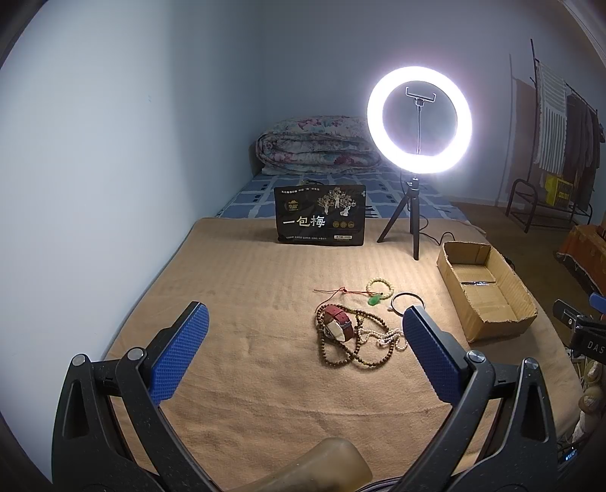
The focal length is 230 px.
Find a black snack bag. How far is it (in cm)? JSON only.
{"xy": [312, 214], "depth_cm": 61.8}
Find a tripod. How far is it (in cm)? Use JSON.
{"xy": [411, 195], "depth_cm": 54.7}
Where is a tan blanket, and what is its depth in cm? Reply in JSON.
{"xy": [255, 400], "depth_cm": 27.3}
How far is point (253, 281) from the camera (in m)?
0.505
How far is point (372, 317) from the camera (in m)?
0.404
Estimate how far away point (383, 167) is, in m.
1.444
